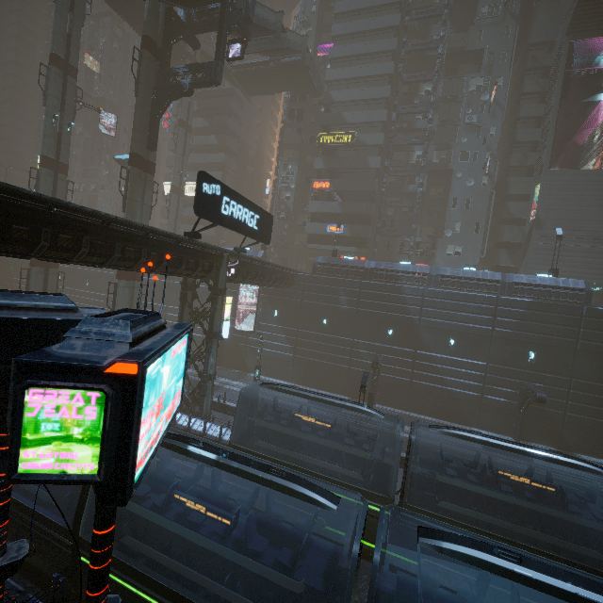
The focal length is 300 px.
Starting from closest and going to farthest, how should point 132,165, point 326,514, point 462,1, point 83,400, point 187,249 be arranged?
1. point 83,400
2. point 326,514
3. point 187,249
4. point 132,165
5. point 462,1

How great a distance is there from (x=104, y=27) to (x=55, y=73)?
157 ft

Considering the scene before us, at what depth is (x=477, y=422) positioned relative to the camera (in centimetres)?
2714

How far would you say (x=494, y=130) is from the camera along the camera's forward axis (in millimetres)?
37469

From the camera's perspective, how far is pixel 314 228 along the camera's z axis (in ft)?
138

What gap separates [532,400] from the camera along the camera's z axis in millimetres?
23469

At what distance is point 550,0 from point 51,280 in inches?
2582

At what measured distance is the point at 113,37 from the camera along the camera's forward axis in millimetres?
58406

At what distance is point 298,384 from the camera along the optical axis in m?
32.5

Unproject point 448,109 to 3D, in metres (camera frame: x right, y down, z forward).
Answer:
(19.17, -24.92, 39.19)

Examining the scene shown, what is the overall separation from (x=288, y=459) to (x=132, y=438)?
1431 centimetres

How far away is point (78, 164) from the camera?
6469cm

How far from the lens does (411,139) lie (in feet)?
136

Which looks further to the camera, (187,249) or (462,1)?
(462,1)

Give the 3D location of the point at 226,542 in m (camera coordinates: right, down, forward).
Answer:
(-2.03, 6.53, 8.18)

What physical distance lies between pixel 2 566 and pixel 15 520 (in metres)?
7.36

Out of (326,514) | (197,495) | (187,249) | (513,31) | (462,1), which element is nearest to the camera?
(197,495)

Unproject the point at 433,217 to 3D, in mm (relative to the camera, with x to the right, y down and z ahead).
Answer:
(19223, -12245, 43781)

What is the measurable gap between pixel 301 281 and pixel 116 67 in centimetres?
6349

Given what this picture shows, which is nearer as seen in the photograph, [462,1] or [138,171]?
[138,171]

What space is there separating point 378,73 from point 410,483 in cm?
4594

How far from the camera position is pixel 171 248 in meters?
15.3

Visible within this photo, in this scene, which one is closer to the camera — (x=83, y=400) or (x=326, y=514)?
(x=83, y=400)
